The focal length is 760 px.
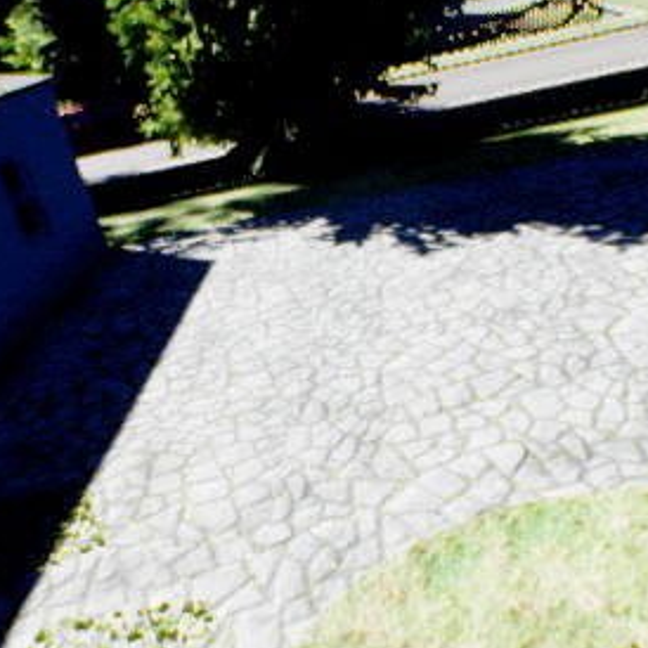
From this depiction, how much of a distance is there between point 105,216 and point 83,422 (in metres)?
11.0

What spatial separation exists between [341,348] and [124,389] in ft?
9.32

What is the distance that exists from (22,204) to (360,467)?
8.92 meters

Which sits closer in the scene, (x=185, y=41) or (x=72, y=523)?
(x=72, y=523)

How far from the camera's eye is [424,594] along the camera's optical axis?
17.6 ft

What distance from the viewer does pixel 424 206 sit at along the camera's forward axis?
13.9 m

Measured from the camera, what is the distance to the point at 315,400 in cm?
830

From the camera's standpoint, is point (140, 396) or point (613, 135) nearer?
point (140, 396)

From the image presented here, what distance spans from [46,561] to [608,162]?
11.7m

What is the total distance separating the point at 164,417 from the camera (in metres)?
8.71

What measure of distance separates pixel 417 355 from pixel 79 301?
7088mm

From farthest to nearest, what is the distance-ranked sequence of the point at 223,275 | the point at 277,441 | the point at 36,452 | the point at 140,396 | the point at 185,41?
1. the point at 185,41
2. the point at 223,275
3. the point at 140,396
4. the point at 36,452
5. the point at 277,441

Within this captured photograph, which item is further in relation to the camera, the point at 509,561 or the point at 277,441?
the point at 277,441

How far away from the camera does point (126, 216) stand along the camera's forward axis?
18514 mm

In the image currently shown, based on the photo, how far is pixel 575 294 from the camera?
30.4 ft

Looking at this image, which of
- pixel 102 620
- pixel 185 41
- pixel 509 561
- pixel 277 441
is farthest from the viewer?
pixel 185 41

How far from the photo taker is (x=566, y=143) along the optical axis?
51.6ft

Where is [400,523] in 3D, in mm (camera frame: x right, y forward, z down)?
(631, 6128, 1657)

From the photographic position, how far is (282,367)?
30.2ft

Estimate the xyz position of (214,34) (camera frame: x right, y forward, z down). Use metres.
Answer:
(-2.22, 15.65, -5.80)

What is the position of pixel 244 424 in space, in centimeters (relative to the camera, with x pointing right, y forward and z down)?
(-86, 816, 111)

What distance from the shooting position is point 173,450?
7.99 m

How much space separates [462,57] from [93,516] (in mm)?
26908
